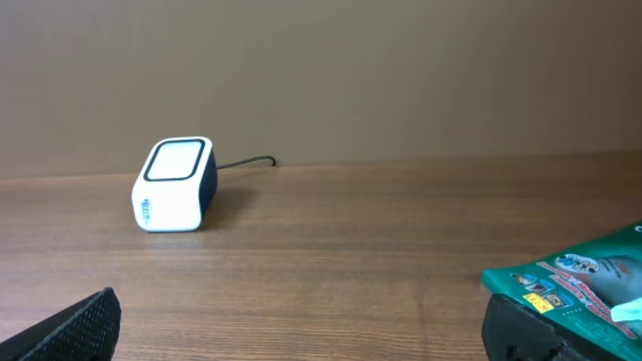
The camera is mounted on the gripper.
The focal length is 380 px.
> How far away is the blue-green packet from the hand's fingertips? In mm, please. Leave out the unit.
353
